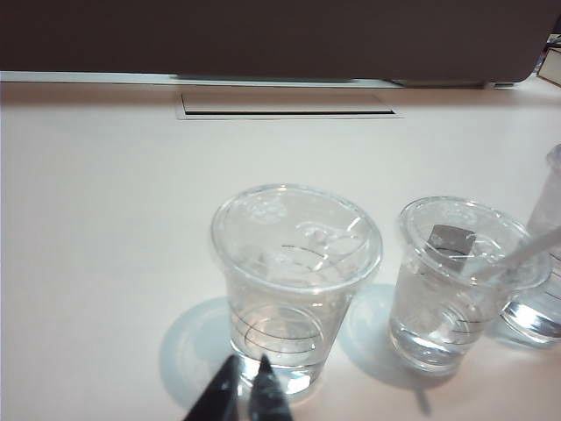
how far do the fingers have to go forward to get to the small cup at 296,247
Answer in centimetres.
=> Around 11.5 centimetres to go.
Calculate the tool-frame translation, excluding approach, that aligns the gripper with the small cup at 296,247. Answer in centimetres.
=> Move the gripper 1.3 centimetres right and 4.3 centimetres down.
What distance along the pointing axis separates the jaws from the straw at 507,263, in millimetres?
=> Around 141 millimetres to go.
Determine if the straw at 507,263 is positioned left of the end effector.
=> no
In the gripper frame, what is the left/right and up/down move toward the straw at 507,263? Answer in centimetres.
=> To line the gripper up with the straw at 507,263 in its own frame, it should move 14.6 centimetres right and 7.1 centimetres down.
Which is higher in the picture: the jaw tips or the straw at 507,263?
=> The straw at 507,263 is higher in the picture.
